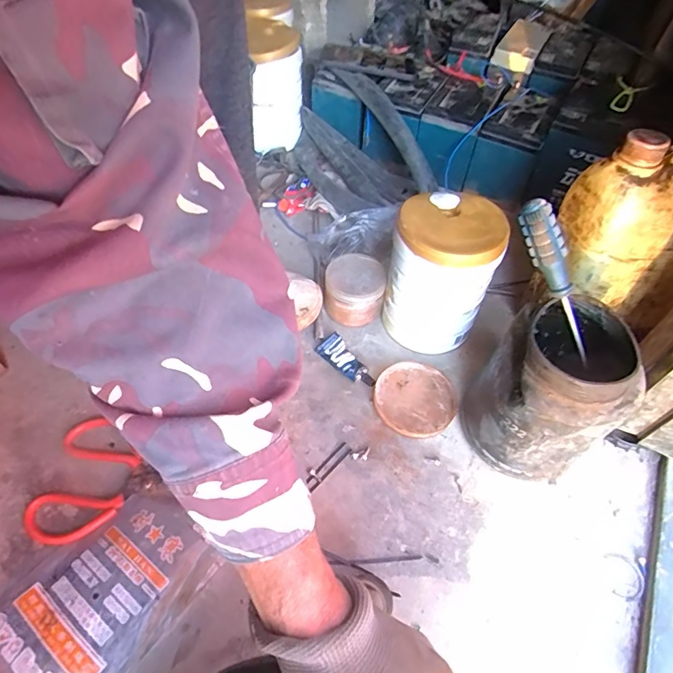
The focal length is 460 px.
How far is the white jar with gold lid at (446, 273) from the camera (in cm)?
58.2
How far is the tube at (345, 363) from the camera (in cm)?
59.4
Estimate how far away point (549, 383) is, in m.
0.420
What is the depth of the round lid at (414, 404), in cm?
57.0
